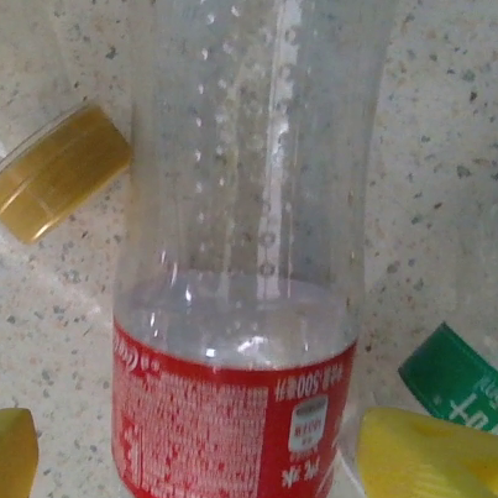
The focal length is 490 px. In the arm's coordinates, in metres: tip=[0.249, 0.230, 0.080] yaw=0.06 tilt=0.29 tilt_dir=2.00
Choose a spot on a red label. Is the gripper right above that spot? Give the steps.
Red label: pixel (236, 434)
Spot straight below the gripper: (200, 407)
Offset right in the picture: about 0.008 m
Offset up in the picture: about -0.005 m
Picture right, in the arm's axes = (cos(yaw), sin(yaw)) = (cos(0.06), sin(0.06)) = (0.998, 0.060)
Picture up, in the arm's axes = (-sin(yaw), cos(yaw)) = (-0.060, 0.998)
Move = offset right * picture right + offset up * picture up = 0.008 * (0.998, 0.060) + (-0.005) * (-0.060, 0.998) = (0.008, -0.005) m
Goal = tip + move = (0.249, 0.230) + (0.008, -0.005) = (0.257, 0.225) m
Distance to move = sqrt(0.008^2 + (-0.005)^2) = 0.009 m
Lined up (within 0.02 m)? 0.009 < 0.02, so yes
